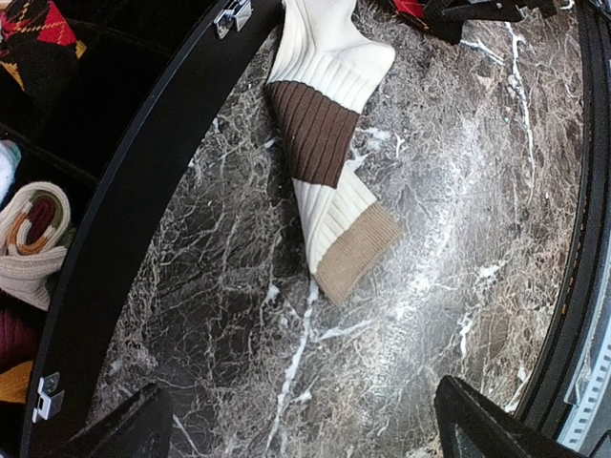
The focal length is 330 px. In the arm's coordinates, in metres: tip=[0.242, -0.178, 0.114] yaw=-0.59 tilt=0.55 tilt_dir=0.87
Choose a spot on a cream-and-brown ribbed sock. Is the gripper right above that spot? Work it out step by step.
Cream-and-brown ribbed sock: at (327, 71)
Going straight down, the gripper lands at: (292, 338)
Offset right in the picture ≈ 0.025 m
Offset up in the picture ≈ 0.171 m
Picture right, in the arm's axes = (cos(yaw), sin(yaw)) = (cos(-0.59), sin(-0.59)) = (0.831, -0.556)
Picture up, in the arm's axes = (-sin(yaw), cos(yaw)) = (0.556, 0.831)
Move = offset right × picture right + offset up × picture up = 0.025 × (0.831, -0.556) + 0.171 × (0.556, 0.831) = (0.116, 0.128) m
New position = tip + move = (0.242, -0.178) + (0.116, 0.128) = (0.358, -0.050) m
Distance to move = √(0.116² + 0.128²) = 0.173 m
Lined up (within 0.02 m)? 0.173 ≥ 0.02, so no
